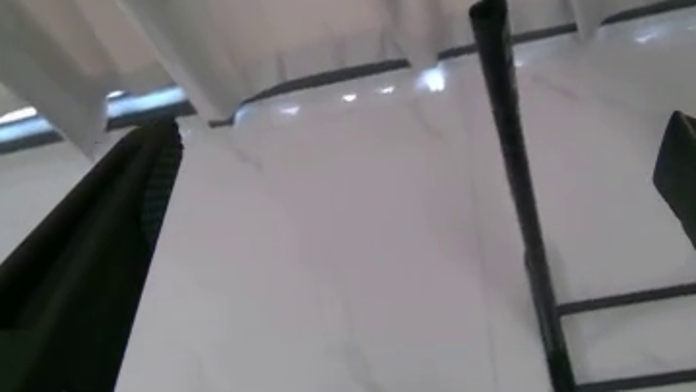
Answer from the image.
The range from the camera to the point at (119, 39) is 153.7 centimeters.
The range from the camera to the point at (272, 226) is 142.7 centimeters.
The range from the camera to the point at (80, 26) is 150.1 centimeters.
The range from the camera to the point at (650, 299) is 107.8 centimeters.
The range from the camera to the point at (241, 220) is 146.2 centimeters.
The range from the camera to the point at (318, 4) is 148.2 centimeters.
